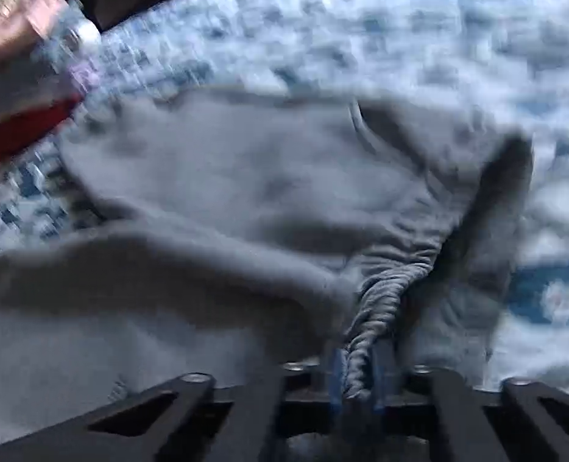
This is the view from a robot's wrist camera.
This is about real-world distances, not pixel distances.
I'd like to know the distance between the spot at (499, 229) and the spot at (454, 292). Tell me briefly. Looks like 3.9 centimetres.
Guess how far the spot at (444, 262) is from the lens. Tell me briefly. Somewhere near 17.8 centimetres.
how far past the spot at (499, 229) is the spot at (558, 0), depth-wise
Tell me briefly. Close to 22.1 centimetres.
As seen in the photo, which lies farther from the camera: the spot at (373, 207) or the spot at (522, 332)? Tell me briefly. The spot at (373, 207) is deeper.
